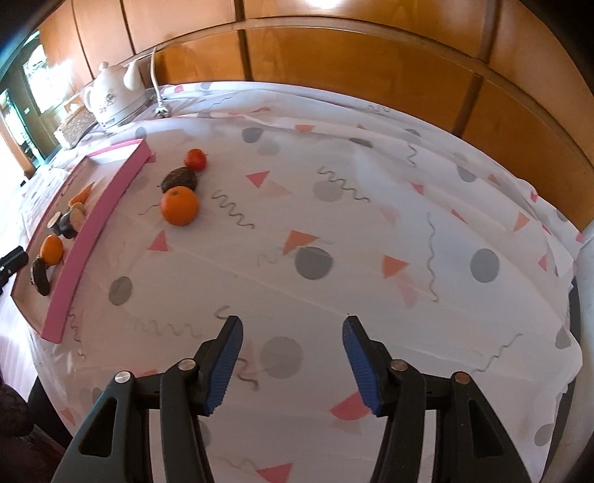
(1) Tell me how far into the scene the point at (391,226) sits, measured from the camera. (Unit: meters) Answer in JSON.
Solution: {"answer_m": 0.202}
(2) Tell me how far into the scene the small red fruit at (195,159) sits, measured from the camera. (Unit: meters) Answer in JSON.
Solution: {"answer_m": 0.236}
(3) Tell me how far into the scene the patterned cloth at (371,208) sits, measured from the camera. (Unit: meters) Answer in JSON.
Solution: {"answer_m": 0.212}
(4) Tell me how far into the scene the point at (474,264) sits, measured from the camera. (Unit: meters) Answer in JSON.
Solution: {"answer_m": 0.157}
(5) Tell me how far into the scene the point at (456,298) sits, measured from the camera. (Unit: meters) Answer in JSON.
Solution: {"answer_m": 0.161}
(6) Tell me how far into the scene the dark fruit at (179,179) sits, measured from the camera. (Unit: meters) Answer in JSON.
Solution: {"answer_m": 0.214}
